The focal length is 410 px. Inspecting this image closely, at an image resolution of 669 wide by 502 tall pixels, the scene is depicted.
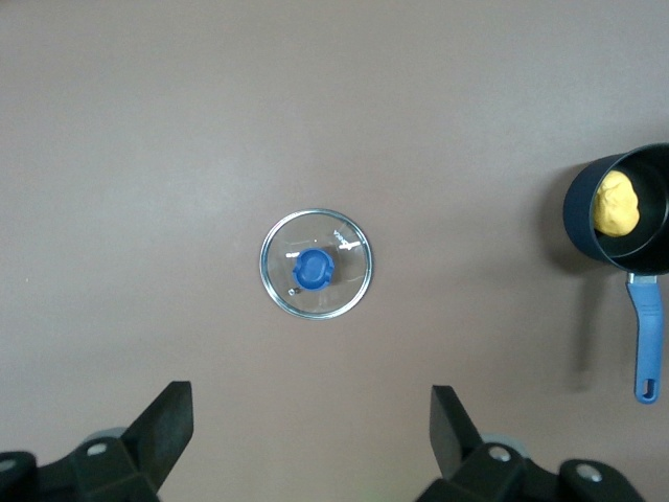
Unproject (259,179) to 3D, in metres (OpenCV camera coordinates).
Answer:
(-0.119, -0.116, 0.619)

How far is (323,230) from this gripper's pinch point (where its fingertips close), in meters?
0.472

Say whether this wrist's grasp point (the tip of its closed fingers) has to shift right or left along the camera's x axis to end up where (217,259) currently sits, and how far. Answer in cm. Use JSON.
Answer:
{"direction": "left", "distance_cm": 17.8}

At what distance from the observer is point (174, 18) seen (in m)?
0.592

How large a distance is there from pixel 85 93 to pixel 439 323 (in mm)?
651

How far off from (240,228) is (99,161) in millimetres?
243

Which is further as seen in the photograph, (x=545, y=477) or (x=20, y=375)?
(x=20, y=375)

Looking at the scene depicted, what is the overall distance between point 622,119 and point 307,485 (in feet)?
2.484

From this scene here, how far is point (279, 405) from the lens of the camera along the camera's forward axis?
0.667 m

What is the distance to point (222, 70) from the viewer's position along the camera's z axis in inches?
23.60

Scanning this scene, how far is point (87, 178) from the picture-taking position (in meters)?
0.629

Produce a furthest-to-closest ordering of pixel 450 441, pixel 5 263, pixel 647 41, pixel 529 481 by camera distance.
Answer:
pixel 5 263
pixel 647 41
pixel 450 441
pixel 529 481

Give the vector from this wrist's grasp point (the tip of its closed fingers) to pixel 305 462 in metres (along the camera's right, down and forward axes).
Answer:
(-0.044, 0.287, 0.514)

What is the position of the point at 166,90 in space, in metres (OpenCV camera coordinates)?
(-0.258, -0.249, 0.607)

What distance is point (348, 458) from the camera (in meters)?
0.674

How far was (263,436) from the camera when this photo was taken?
0.675 metres

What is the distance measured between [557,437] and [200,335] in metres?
0.605

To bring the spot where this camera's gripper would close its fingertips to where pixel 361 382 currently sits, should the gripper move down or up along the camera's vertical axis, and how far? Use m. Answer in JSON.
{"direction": "down", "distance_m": 0.143}

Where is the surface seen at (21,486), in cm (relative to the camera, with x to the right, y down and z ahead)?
(-7.5, 5.5, 9.5)

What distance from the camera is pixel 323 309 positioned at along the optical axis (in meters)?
0.642

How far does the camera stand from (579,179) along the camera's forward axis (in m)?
0.577

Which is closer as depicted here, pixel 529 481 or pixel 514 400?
pixel 529 481

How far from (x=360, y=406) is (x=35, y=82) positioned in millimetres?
715

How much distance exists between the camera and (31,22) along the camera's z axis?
1.972 feet

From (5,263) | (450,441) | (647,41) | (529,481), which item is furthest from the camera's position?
(5,263)

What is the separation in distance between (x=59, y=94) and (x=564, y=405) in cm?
93.0
